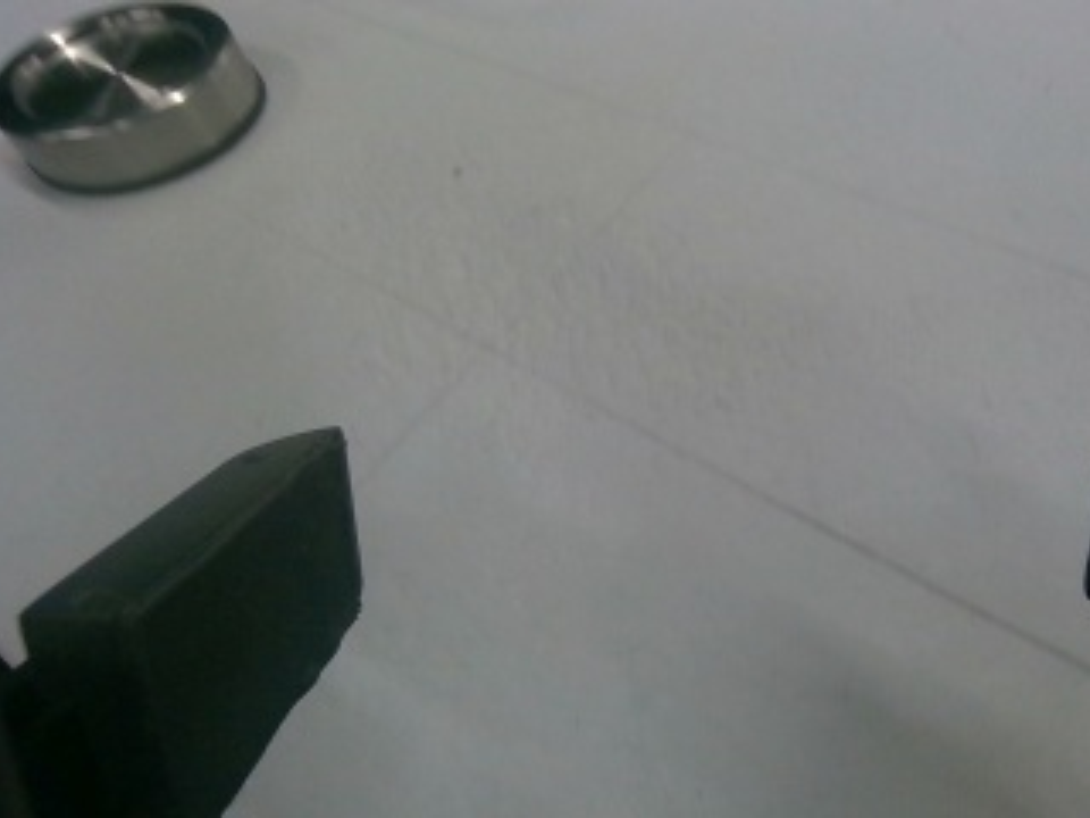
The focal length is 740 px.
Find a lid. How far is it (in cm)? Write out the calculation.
Position in the image: (127, 93)
Endpoints: (19, 149), (235, 41)
Size in pixels = √((235 − 19)² + (149 − 41)²) = 241 px
Physical size ≈ 6.8 cm
Depth = focal length × physical size ÷ size in pixels = 740 × 6.8 ÷ 241 = 20.9 cm
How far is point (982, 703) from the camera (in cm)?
13.4
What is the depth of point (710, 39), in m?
0.25
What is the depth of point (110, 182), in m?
0.22
